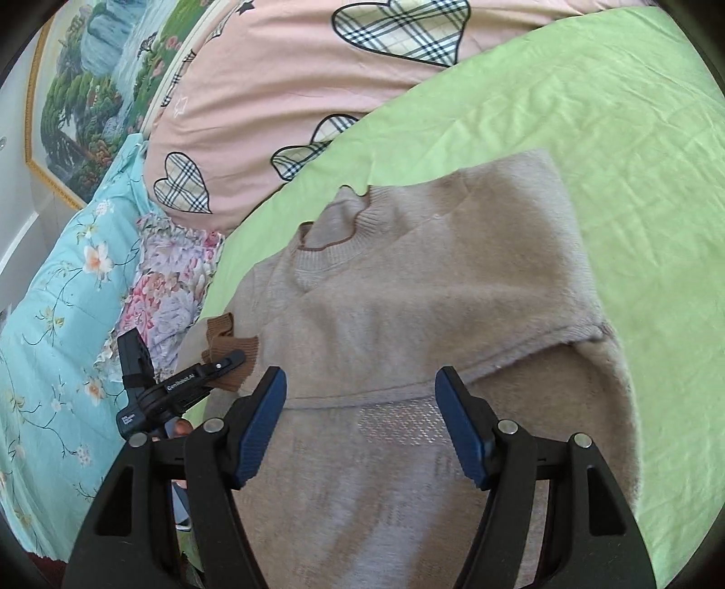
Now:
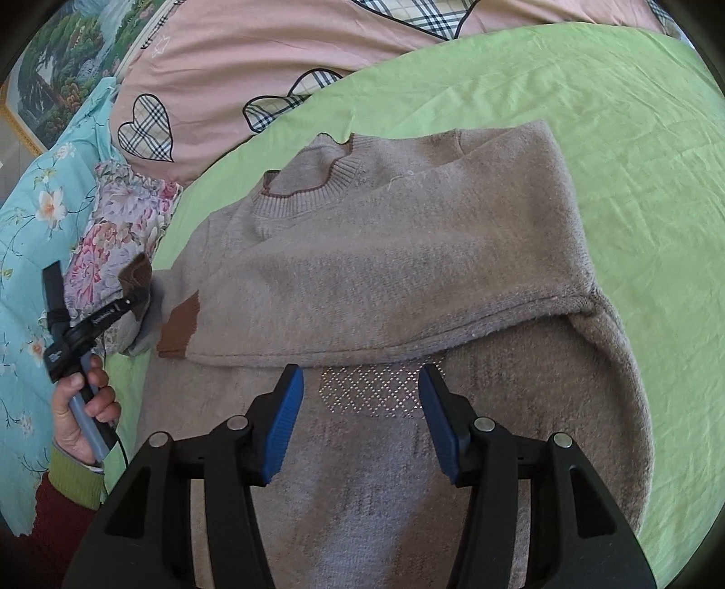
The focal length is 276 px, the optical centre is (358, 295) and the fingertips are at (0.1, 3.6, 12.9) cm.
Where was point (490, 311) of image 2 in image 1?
[510, 345]
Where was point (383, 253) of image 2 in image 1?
[418, 295]
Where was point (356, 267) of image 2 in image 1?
[392, 310]
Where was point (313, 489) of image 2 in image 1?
[353, 506]
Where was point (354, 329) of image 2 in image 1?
[400, 367]
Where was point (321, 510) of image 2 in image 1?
[358, 523]
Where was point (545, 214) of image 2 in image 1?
[551, 248]
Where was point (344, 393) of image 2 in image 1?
[378, 425]
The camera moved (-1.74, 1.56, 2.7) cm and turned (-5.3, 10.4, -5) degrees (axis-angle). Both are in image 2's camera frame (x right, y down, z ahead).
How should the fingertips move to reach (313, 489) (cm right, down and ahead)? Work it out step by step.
Match in image 1: (353, 506)
Lens distortion: too large to triangulate
Estimated depth ~ 12.7 cm
Right of the camera ~ -2.5 cm
Down from the camera ~ 11.0 cm
From the fingertips = (right, down, depth) - fingertips = (-2.5, 11.0, 12.7) - (0.1, 3.6, 12.9) = (-2.6, 7.4, -0.2) cm
Would the fingertips close on that exact spot? no
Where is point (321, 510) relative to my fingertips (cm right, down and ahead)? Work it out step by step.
Match in image 1: (358, 523)
Lens distortion: too large to triangulate
Estimated depth ~ 11.7 cm
Right of the camera ~ -2.0 cm
Down from the camera ~ 11.8 cm
From the fingertips = (right, down, depth) - fingertips = (-2.0, 11.8, 11.7) - (0.1, 3.6, 12.9) = (-2.1, 8.2, -1.2) cm
Would the fingertips close on that exact spot? no
